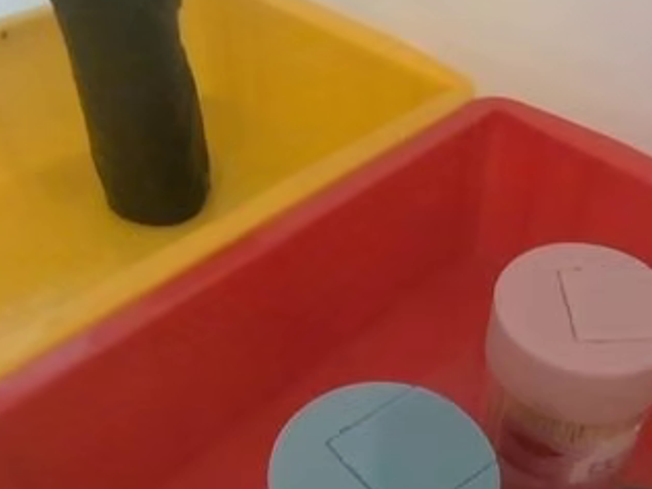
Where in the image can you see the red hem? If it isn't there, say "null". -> null
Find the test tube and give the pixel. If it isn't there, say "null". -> null
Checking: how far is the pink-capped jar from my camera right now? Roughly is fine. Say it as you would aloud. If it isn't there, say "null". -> nineteen centimetres
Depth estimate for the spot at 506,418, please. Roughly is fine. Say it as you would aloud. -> twenty-two centimetres
